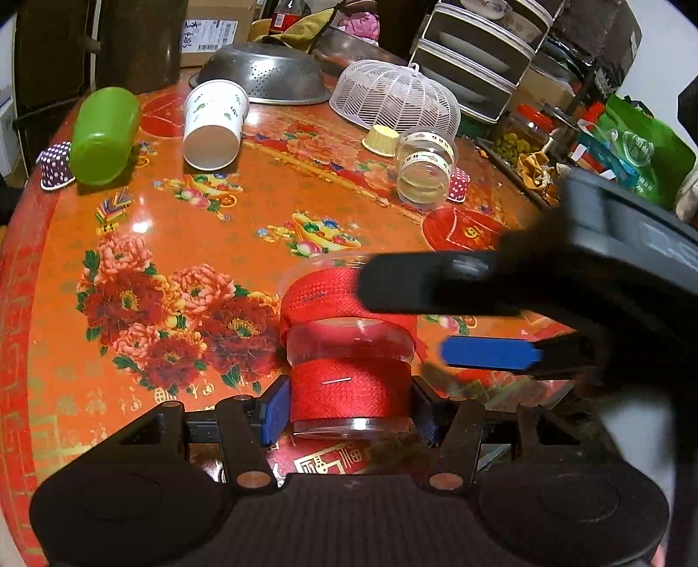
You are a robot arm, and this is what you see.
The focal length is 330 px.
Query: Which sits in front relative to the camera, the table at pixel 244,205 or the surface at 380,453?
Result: the surface at 380,453
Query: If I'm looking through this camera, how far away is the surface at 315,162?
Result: 12.7 inches
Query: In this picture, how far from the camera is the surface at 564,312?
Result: 2.8 inches
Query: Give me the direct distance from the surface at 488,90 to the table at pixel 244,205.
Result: 23.0 inches
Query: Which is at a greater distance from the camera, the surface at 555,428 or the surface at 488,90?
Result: the surface at 488,90
